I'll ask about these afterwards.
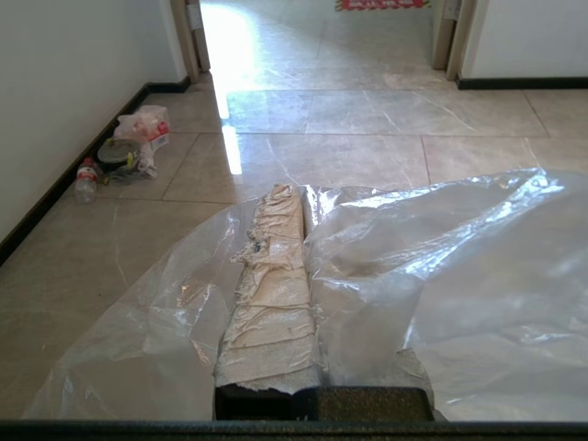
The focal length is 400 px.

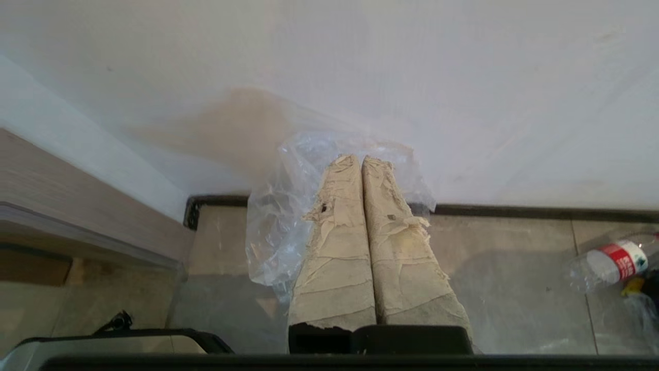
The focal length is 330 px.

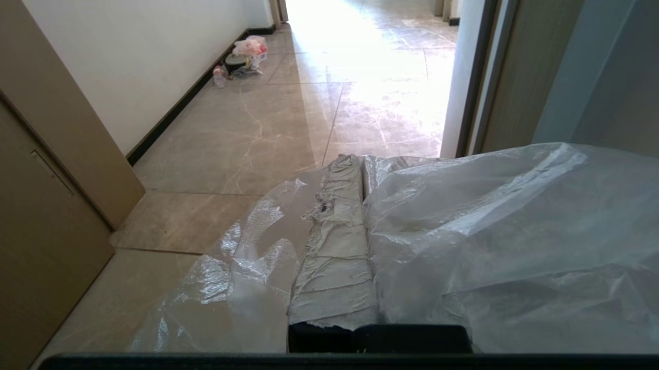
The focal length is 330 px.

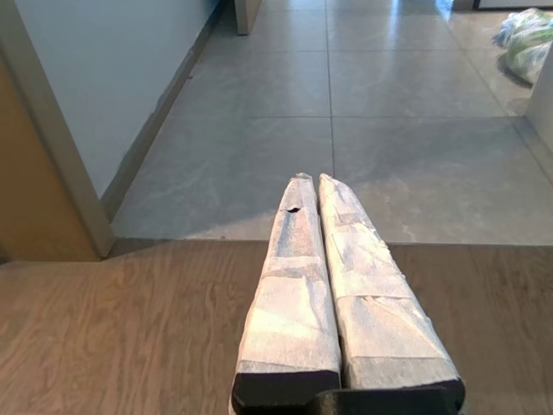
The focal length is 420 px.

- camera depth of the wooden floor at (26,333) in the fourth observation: 0.87 metres
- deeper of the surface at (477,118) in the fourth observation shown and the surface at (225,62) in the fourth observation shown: the surface at (225,62) in the fourth observation shown
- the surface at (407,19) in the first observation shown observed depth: 2.40 metres
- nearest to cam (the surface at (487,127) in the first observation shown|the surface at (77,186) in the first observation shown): the surface at (77,186) in the first observation shown
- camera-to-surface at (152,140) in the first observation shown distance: 1.39 metres
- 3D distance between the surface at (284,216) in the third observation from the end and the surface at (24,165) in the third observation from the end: 0.31 metres
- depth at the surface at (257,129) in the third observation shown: 1.42 metres
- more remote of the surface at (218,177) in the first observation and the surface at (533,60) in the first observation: the surface at (533,60) in the first observation
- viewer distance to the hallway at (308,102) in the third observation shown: 1.54 metres
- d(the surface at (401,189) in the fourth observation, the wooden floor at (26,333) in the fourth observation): 0.97 metres
